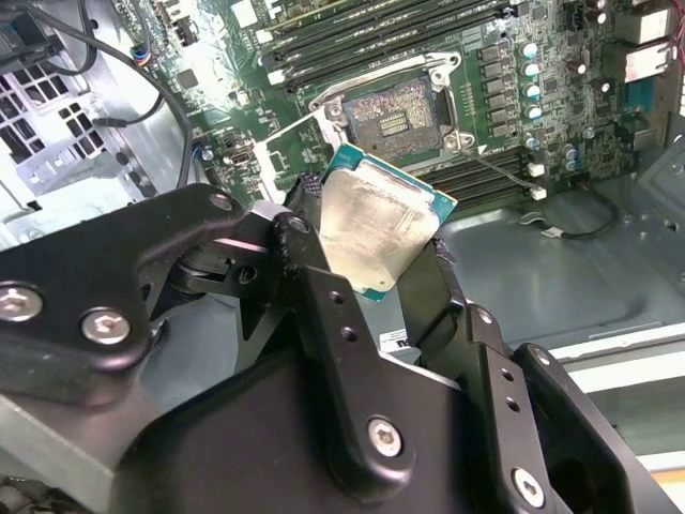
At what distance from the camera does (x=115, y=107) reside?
0.304m

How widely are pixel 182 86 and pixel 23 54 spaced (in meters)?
0.092

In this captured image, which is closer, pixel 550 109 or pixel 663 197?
pixel 663 197

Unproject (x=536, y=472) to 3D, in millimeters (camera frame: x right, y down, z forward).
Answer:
(33, 37, 71)

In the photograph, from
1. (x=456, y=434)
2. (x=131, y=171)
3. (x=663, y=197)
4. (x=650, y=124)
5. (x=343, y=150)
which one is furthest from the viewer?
(x=131, y=171)

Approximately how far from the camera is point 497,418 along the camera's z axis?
0.257ft

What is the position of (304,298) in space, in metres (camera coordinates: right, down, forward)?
(-0.007, 0.009, 0.084)

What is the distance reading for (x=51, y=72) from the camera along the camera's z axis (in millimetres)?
279

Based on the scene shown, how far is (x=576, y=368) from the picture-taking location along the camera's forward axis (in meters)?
0.214

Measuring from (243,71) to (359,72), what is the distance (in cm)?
7.5

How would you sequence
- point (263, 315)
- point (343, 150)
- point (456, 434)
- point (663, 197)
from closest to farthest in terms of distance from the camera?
1. point (456, 434)
2. point (263, 315)
3. point (343, 150)
4. point (663, 197)

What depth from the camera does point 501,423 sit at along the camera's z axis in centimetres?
7.7

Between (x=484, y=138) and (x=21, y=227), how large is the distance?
0.303 m

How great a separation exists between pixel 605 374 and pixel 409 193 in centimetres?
15.9

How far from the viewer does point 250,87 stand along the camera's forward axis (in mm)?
282

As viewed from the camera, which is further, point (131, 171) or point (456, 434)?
point (131, 171)

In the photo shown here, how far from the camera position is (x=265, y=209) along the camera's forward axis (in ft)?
0.400

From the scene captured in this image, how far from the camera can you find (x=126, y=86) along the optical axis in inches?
11.62

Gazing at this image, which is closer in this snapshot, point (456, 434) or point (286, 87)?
point (456, 434)

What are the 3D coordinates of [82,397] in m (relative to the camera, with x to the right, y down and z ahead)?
(-0.035, 0.019, 0.057)

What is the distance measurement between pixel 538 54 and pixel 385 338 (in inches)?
8.04

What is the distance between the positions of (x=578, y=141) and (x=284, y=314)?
29.1 cm

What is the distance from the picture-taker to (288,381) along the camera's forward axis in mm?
72
